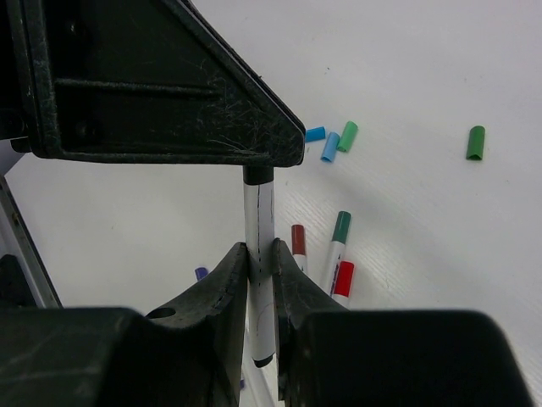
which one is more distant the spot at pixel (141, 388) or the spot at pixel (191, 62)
The spot at pixel (191, 62)

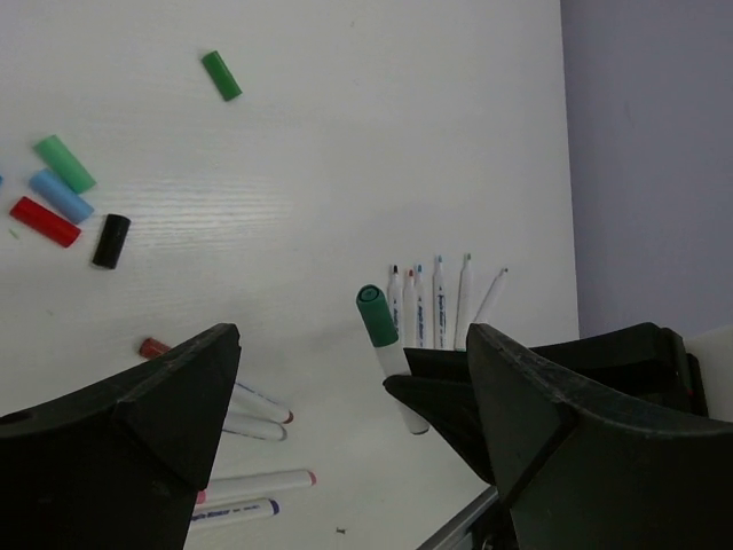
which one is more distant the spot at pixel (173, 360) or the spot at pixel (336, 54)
The spot at pixel (336, 54)

